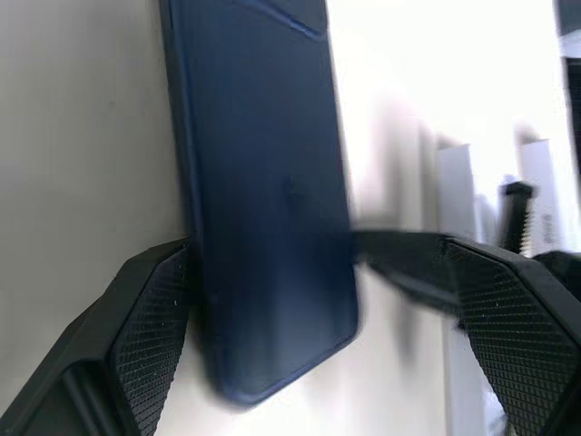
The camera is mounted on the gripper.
Between point (38, 194) and point (275, 262), how much farther out is the latter? A rough figure will do. Use a full sentence.
With point (38, 194) set to zero depth, point (275, 262) sits at 0.03 m.
the depth at point (420, 139)? A rough figure will do. Use a full sentence.
The image puts point (420, 139) at a depth of 0.19 m.
What's the range from the camera to point (44, 122)? A rough figure will do. Use a full sentence.
Point (44, 122) is at a depth of 0.07 m.
Does point (326, 21) lie farther from the camera than point (48, 89)? Answer yes or no.
Yes
How much is the distance from point (38, 194) to point (48, 89)? A rough figure will do. Use a full sentence.
The real-world distance between point (38, 194) and point (48, 89) is approximately 0.02 m.
What is the distance between the camera and point (255, 350)? A rough figure will do. Use a full sentence.
Seen from the camera, point (255, 350) lies at a depth of 0.10 m.
What's the 3D distance point (326, 21) to point (275, 262)? A rough figure will do. Tell me briefly.
Straight-line distance, point (326, 21) to point (275, 262): 0.09 m.
